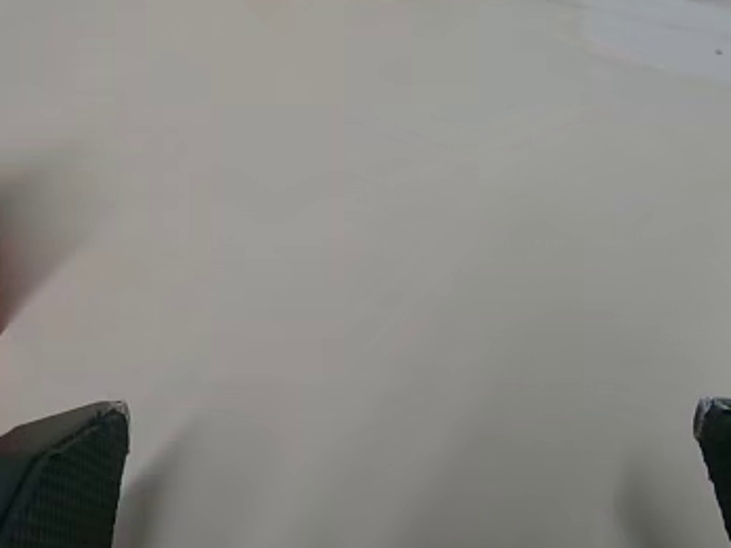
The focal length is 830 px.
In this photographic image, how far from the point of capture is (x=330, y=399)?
134 mm

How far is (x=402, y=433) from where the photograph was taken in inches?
5.15

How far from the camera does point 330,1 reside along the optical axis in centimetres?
25.1

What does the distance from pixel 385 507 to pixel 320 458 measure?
0.013 m

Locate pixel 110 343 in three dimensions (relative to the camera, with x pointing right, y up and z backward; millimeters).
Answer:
(-43, -12, -139)

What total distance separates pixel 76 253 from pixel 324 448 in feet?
0.206

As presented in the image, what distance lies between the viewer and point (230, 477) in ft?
0.396

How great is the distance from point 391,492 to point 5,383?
2.54 inches

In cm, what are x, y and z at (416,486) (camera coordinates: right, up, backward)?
(0.8, -3.2, -12.4)

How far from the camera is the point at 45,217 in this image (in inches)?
6.28

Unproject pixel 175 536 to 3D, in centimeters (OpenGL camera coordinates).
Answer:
(-2.7, -3.7, -11.2)

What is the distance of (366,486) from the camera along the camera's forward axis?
123 millimetres

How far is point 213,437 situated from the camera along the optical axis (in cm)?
12.6

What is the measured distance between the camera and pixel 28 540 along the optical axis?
2.66 inches

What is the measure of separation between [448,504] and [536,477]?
0.015 m

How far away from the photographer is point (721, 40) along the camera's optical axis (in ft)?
0.847
